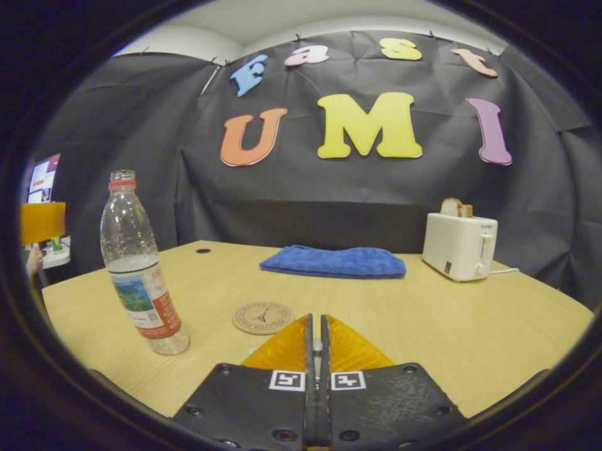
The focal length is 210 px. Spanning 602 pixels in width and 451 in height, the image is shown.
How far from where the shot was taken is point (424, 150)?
52.4 cm

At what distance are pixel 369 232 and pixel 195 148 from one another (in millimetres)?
888

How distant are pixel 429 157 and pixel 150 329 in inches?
29.91

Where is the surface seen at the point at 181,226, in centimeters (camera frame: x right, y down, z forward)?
(-58.5, -1.0, 89.3)

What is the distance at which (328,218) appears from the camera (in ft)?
2.21

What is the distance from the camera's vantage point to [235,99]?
839 mm

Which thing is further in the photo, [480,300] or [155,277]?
[480,300]

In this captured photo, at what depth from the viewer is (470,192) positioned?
0.48 metres

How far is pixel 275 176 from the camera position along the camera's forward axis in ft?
2.43

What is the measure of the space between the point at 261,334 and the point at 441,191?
2.061ft

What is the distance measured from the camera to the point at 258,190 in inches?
29.98

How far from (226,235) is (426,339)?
0.83m

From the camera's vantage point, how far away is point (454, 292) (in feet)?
0.98

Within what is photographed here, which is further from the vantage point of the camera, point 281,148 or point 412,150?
point 281,148

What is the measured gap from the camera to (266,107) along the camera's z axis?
30.22 inches

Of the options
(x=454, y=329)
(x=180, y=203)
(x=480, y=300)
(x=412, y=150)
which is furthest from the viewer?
(x=180, y=203)

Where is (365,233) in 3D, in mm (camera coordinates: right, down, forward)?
(206, 25, 641)

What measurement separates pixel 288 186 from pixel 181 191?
1.837ft

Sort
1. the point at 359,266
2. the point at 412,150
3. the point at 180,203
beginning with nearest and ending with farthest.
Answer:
the point at 359,266
the point at 412,150
the point at 180,203

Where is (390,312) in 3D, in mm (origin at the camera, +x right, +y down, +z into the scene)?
(132, 144, 260)

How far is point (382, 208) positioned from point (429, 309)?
411mm

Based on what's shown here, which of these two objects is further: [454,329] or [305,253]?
[305,253]

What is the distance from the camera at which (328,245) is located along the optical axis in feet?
2.27
